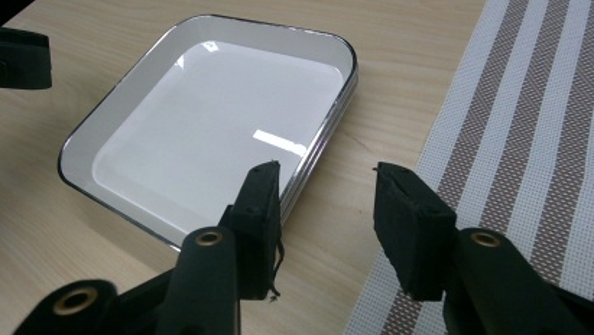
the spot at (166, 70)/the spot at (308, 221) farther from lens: The spot at (166, 70).
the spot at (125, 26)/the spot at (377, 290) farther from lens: The spot at (125, 26).
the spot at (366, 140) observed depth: 185 millimetres.
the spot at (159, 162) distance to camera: 207 millimetres.
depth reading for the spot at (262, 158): 191 millimetres.
